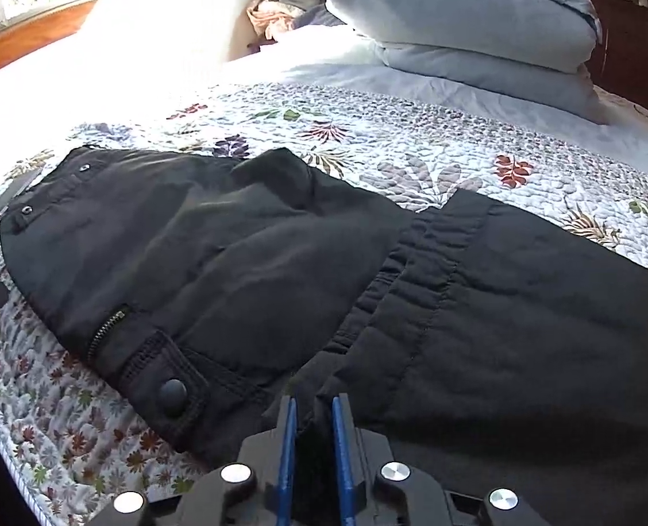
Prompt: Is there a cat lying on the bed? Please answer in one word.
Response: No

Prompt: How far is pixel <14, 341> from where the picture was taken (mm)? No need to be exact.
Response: ~216 millimeters

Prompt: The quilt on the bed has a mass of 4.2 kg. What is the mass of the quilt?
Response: The quilt has a mass of 4.2 kg.

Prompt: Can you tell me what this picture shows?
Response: A dark garment with a zipper and snap buttons lies on a bed with a floral quilt, with a gripper's jaws in front of it and folded bedding in the background.

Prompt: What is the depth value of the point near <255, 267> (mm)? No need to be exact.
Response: ~202 millimeters

